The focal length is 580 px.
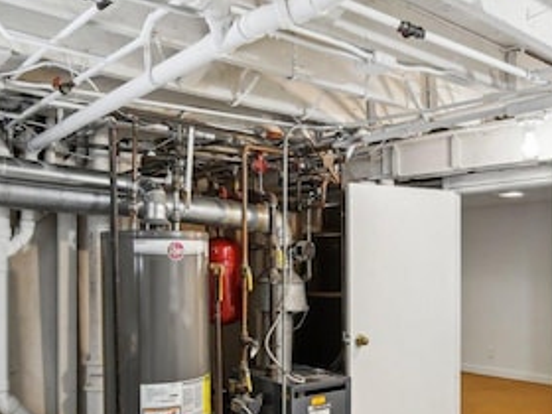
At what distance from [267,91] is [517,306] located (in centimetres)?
459

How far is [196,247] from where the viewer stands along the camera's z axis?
284 cm

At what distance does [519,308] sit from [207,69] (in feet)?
16.2

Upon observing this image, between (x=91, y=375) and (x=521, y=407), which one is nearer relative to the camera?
(x=91, y=375)

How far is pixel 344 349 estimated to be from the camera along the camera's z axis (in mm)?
3430

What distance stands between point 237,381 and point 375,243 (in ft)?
3.79

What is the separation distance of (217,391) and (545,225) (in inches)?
173

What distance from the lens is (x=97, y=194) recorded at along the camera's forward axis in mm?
3124

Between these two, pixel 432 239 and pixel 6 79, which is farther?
pixel 432 239

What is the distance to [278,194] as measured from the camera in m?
3.79

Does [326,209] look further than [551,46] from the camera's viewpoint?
Yes

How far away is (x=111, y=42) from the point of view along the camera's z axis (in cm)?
233

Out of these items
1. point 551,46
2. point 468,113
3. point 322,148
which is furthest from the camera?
point 322,148

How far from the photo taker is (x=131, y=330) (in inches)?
105

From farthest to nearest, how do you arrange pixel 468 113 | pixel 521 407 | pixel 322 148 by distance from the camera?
pixel 521 407 → pixel 322 148 → pixel 468 113

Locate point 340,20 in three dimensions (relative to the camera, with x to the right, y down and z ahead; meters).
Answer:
(0.24, -0.67, 2.19)

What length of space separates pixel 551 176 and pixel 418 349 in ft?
4.21

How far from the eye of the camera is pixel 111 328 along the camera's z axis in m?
2.73

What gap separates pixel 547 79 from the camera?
2.59 meters

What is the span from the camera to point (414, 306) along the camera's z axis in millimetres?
3551

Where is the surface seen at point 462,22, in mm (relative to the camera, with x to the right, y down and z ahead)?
(803, -778, 2551)

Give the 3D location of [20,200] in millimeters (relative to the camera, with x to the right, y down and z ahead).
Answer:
(-1255, -21, 2920)

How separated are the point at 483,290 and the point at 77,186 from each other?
16.5 ft
